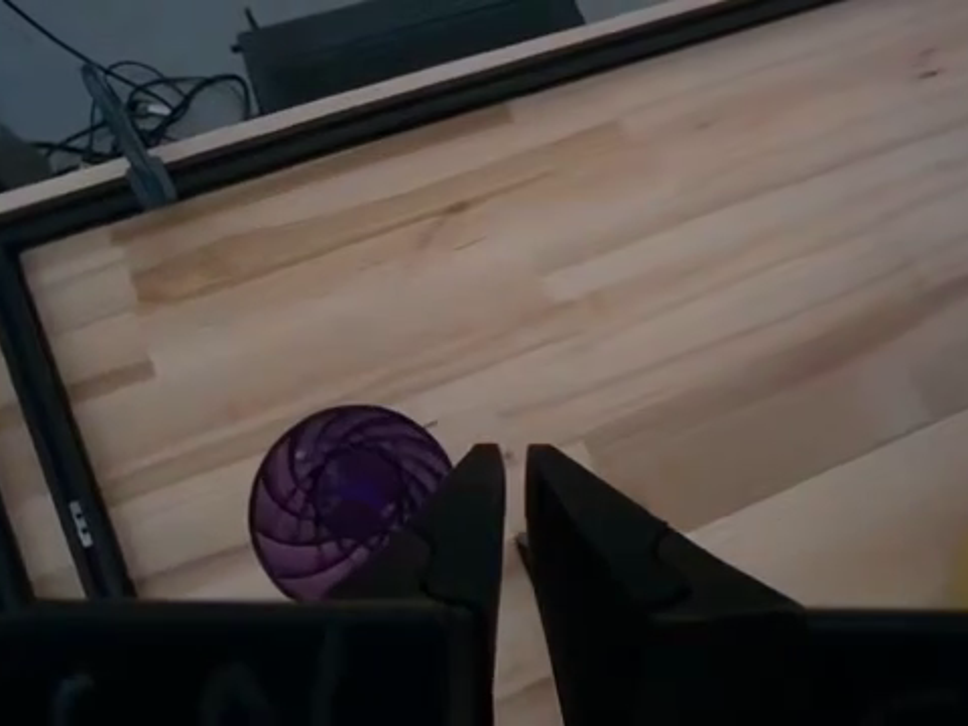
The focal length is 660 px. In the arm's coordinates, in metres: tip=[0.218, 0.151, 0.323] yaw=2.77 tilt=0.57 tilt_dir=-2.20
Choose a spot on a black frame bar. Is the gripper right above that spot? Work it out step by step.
Black frame bar: at (3, 234)
Going straight down, the gripper lands at: (394, 499)
Gap right in the image ~ -0.252 m
Gap up in the image ~ 0.163 m
Image right, in the arm's axes = (cos(yaw), sin(yaw)) = (cos(2.77), sin(2.77)) = (-0.932, 0.363)
Image up, in the arm's axes = (-sin(yaw), cos(yaw)) = (-0.363, -0.932)
Move = gap right * image right + gap up * image up = -0.252 * (-0.932, 0.363) + 0.163 * (-0.363, -0.932) = (0.176, -0.243) m
Target = tip + move = (0.218, 0.151) + (0.176, -0.243) = (0.394, -0.092) m
Distance to move = sqrt(0.176**2 + (-0.243)**2) = 0.300 m
Lined up (within 0.02 m)? 0.300 >= 0.02, so no
